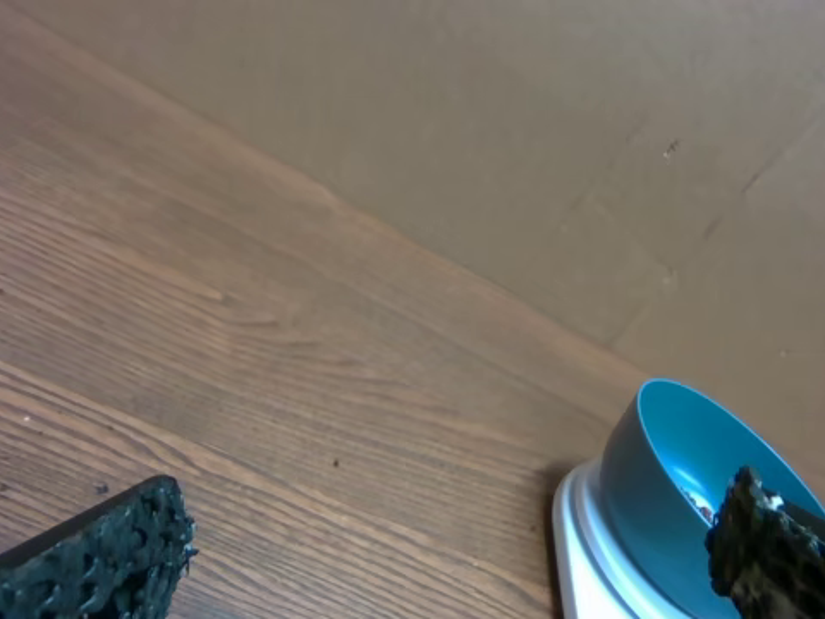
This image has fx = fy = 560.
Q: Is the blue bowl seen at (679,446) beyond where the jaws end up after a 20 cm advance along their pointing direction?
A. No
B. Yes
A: B.
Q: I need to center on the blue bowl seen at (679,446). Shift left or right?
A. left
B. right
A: B.
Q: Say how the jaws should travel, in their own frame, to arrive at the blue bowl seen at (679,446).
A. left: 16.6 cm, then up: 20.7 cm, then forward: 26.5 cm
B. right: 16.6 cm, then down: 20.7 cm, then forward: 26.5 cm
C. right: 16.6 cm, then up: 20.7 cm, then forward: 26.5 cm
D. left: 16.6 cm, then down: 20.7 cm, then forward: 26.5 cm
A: B.
